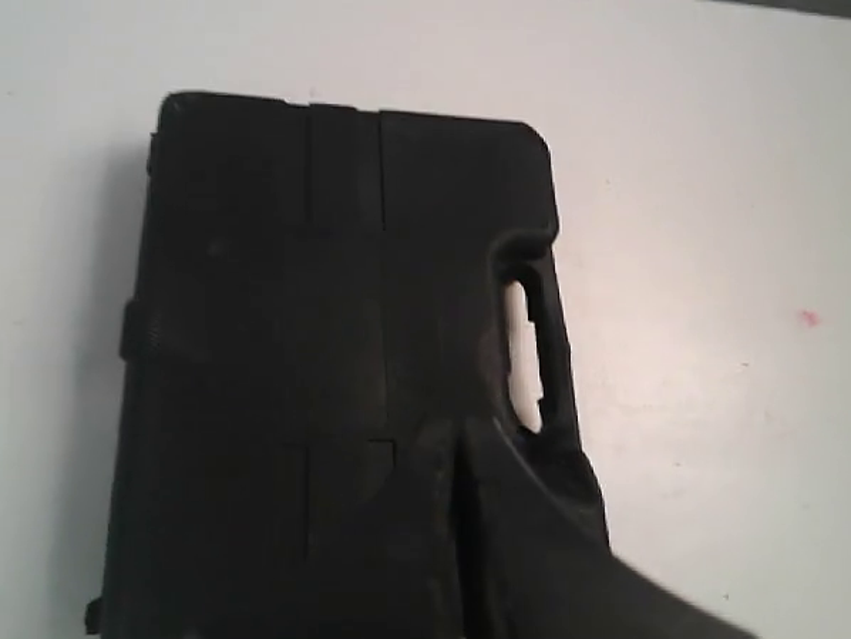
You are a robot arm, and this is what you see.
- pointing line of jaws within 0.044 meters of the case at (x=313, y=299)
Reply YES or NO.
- NO
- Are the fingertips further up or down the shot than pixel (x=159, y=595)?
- up
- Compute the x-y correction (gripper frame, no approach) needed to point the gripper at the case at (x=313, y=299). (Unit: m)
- left 0.065 meters and down 0.036 meters
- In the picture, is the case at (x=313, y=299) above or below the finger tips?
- above
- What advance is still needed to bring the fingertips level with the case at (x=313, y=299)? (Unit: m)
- 0.200 meters
